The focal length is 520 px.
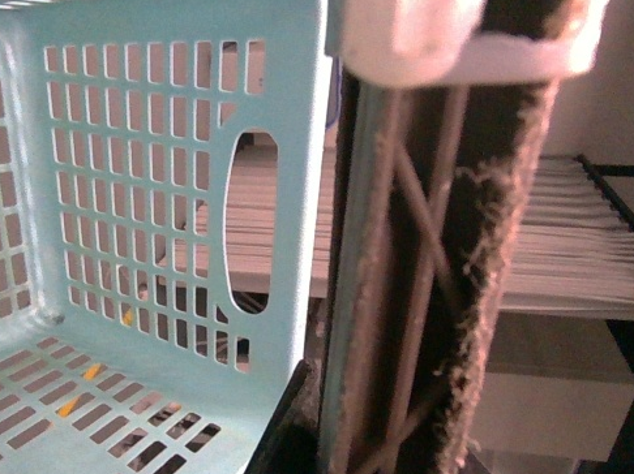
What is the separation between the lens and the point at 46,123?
355mm

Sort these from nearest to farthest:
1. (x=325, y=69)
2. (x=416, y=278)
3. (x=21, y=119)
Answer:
(x=416, y=278), (x=325, y=69), (x=21, y=119)

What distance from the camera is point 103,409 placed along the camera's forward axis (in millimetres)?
308

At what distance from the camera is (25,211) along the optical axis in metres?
0.34

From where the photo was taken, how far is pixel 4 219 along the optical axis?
329 millimetres

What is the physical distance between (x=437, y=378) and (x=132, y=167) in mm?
283

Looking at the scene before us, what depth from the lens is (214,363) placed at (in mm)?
319

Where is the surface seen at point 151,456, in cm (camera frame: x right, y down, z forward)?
(-9.6, 12.8, 29.1)

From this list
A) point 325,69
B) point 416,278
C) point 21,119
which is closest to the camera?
point 416,278

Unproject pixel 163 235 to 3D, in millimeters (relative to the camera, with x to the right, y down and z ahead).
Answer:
(-94, -1, 317)

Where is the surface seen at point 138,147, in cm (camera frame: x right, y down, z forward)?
(-10.5, -5.3, 30.6)

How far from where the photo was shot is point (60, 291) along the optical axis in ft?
1.20

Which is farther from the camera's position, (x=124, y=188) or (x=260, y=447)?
(x=124, y=188)

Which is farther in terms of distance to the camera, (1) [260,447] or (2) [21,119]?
(2) [21,119]

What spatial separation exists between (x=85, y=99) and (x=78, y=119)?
20mm

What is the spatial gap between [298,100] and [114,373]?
0.710ft

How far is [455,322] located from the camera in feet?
0.21

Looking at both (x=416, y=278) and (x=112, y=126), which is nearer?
(x=416, y=278)

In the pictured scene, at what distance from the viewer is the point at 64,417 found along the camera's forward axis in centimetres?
29.8

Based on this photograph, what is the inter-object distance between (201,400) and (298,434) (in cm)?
26.8

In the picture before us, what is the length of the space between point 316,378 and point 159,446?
245 millimetres

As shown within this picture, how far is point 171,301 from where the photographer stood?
0.33 meters
